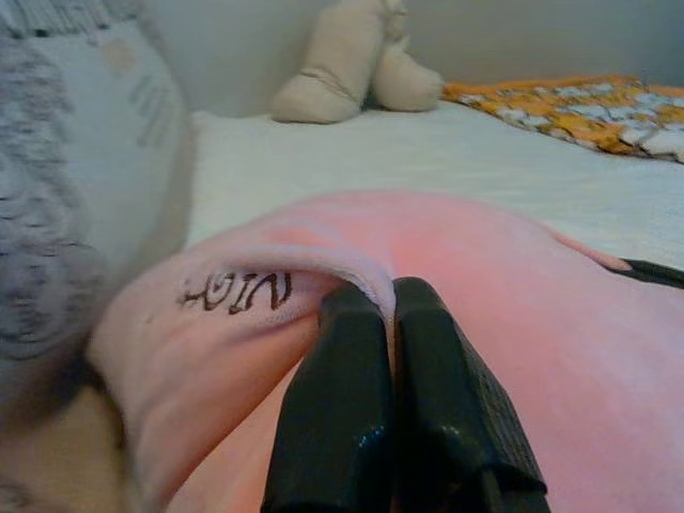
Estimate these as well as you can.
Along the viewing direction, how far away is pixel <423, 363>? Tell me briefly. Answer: In this image, the depth of pixel <423, 363> is roughly 0.066m.
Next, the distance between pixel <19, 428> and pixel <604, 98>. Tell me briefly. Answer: The direct distance between pixel <19, 428> and pixel <604, 98> works out to 1.265m.
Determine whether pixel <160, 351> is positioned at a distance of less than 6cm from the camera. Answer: No
